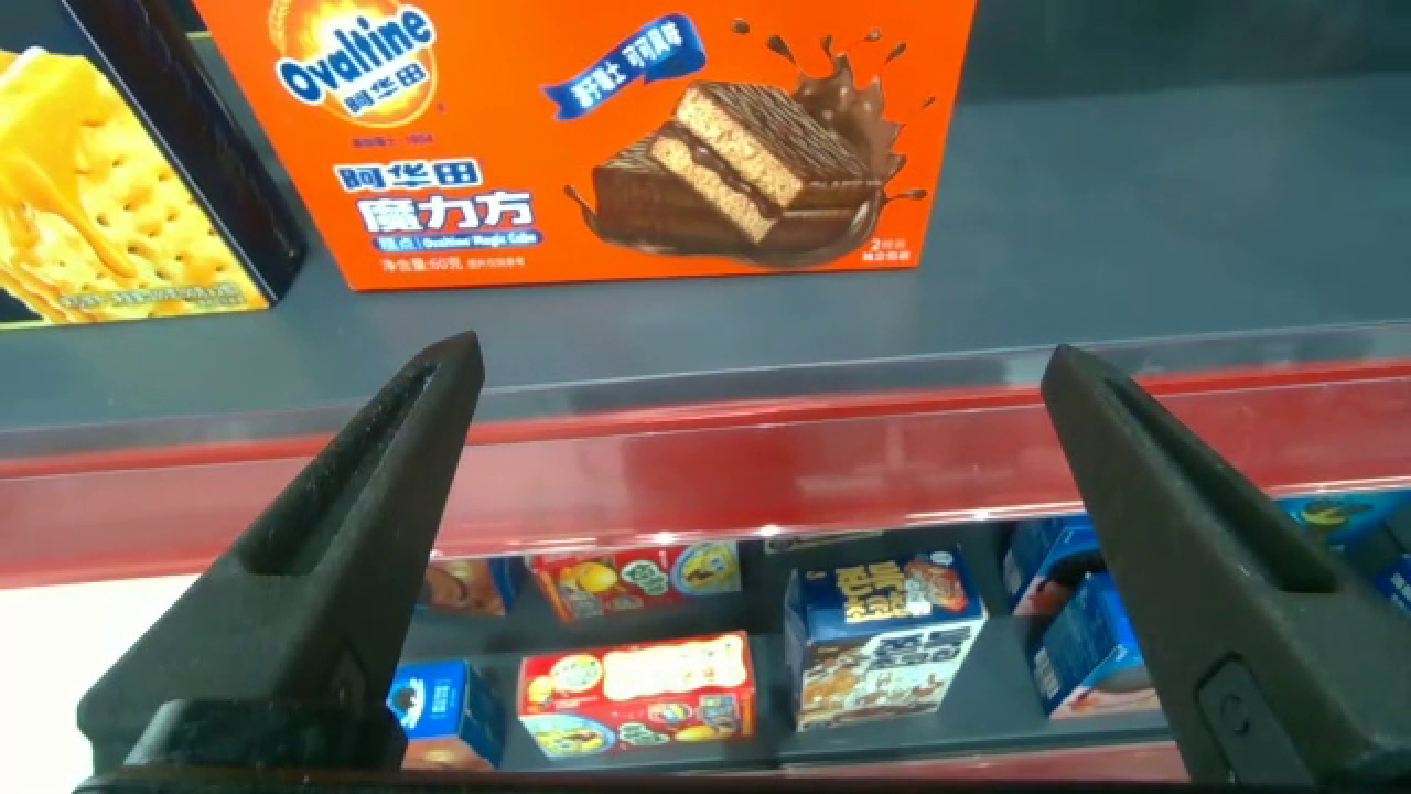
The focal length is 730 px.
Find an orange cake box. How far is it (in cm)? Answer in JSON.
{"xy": [653, 693], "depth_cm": 42.2}
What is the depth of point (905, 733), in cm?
46.8
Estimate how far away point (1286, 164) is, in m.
0.226
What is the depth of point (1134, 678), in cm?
42.6
